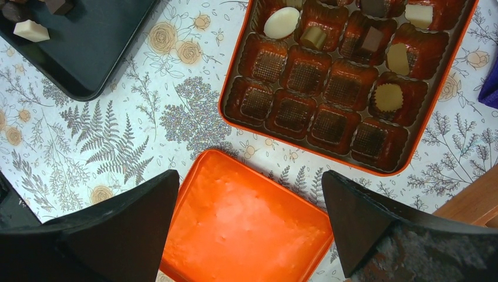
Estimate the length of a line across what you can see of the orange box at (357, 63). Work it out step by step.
Physical span: about 18.2 cm
Endpoints: (243, 24), (439, 92)
Apparent span = sqrt((439 - 243)^2 + (92 - 24)^2) = 207 px
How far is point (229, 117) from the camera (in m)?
0.26
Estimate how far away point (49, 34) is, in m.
0.35
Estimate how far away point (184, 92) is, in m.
0.32
